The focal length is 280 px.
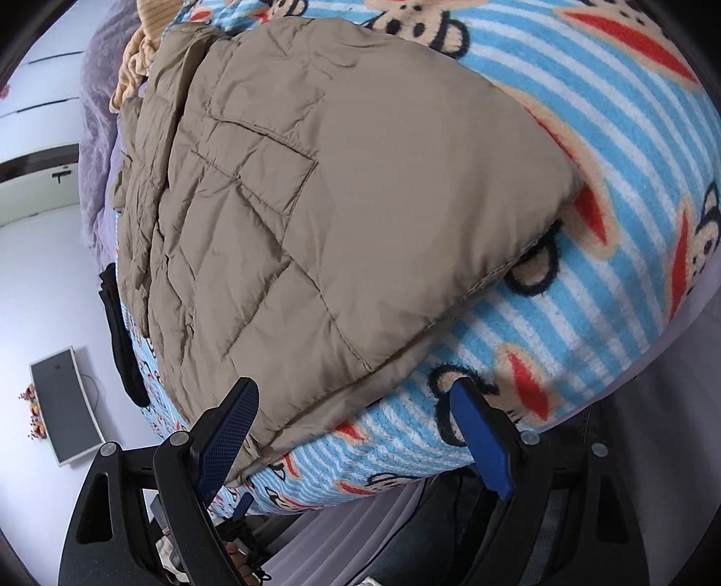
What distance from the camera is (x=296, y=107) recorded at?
0.121 metres

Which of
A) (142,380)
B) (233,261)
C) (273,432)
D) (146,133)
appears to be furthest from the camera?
(142,380)

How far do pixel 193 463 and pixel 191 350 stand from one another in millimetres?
224

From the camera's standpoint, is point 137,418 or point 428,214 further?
point 137,418

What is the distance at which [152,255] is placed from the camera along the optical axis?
11.86 inches

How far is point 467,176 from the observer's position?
6.9 cm

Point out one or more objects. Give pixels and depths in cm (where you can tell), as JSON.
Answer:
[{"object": "white wall", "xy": [37, 271]}, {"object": "black garment", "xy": [119, 333], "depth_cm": 64.9}, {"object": "dark screen", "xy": [67, 405]}]

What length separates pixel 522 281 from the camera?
0.319ft

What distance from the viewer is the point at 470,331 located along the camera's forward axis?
11.7 centimetres

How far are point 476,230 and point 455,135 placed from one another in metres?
0.033

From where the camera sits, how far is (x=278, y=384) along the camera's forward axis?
154 mm

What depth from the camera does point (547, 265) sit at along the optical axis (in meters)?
0.089

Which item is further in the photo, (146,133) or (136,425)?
(136,425)

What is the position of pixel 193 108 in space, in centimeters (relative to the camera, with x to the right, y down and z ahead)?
(-15.0, -18.6, 17.5)

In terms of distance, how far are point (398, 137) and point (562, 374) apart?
0.414 feet

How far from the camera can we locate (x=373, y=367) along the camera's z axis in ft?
0.401

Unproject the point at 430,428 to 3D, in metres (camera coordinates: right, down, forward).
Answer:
(0.043, 0.068, 0.142)

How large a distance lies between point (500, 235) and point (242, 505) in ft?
1.574
